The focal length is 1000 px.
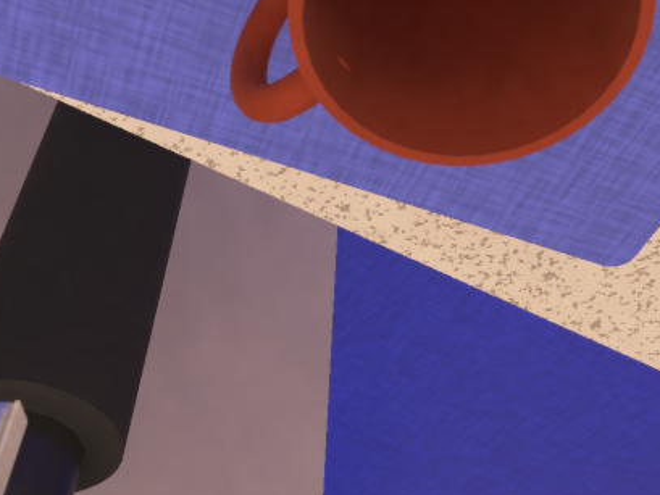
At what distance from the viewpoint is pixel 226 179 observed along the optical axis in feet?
3.138

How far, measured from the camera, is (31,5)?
0.335 metres

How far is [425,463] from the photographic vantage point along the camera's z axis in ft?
5.423

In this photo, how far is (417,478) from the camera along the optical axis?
168.3 cm

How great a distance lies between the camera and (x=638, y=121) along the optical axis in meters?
0.356

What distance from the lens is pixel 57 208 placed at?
0.528 metres

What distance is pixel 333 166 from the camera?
0.376 m

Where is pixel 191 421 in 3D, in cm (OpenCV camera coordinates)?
(-10.4, 13.1, 75.6)

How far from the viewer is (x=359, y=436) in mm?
1607

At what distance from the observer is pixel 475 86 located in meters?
0.250

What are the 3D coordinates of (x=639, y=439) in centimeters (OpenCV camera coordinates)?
(49.8, 30.9, 158.6)
